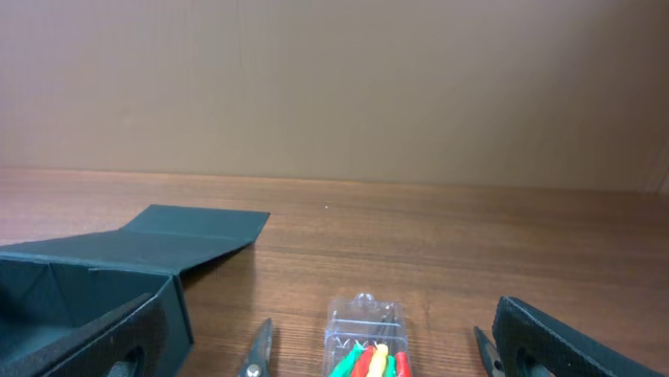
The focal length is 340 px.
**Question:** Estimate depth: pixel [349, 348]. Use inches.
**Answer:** 11.6

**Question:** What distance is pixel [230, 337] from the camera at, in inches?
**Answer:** 12.5

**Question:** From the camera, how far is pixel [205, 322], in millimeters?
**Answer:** 335

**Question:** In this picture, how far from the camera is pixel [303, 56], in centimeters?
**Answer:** 55.9

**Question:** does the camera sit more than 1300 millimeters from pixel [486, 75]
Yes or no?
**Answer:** No

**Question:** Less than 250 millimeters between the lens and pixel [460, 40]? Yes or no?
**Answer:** No

